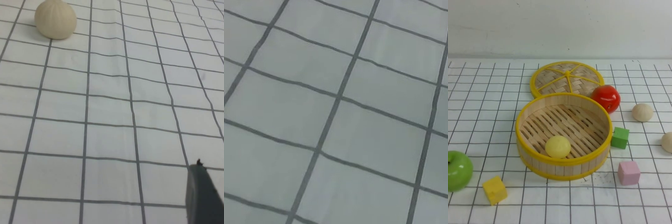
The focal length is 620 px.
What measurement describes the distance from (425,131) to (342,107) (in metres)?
0.042

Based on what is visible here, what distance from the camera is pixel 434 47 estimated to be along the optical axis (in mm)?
357

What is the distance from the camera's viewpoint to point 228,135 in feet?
0.890

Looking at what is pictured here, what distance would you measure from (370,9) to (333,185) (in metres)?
0.142

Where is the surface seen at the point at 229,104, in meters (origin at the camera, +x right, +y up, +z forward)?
(-0.048, 0.003, 0.286)

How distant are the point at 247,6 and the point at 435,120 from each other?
0.118m

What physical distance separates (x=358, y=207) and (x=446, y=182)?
0.047 m

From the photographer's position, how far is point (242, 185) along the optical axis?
25.3 cm

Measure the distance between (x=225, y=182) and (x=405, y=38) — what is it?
0.151 m

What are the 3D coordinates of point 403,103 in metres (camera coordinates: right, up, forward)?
(0.034, 0.004, 0.314)

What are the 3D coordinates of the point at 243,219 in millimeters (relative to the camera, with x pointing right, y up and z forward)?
(-36, -42, 241)

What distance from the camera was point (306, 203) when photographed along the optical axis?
253mm

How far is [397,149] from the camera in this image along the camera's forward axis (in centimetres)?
28.9

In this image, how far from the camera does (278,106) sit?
0.957 feet

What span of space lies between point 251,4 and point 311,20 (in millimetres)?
33

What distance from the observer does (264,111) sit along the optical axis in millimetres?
287

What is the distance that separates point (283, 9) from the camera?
34.9cm

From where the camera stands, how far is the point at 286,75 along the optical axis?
0.309m
